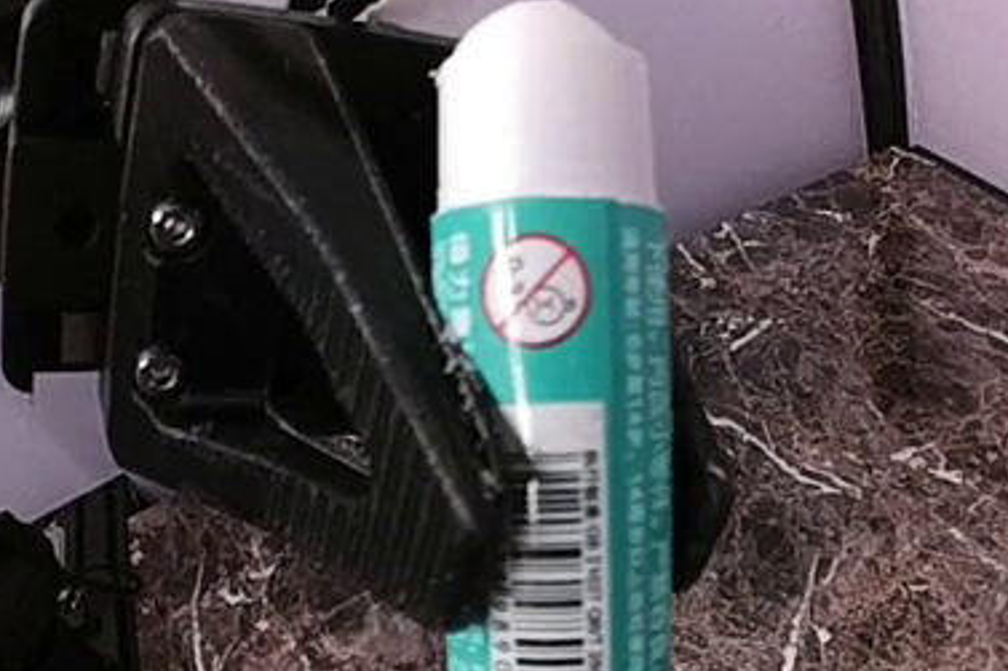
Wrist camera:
Query: Determine the physical width of the small white cap at (541, 94). (in millimetres) Number only.
Result: 20
Query: Checking: how far is the glue stick at (549, 228) from the small white cap at (541, 94) (millimetres)? Number only.
Result: 13
Query: How far does the camera sit from the glue stick at (549, 228) (millimetres)? Number only.
Result: 80
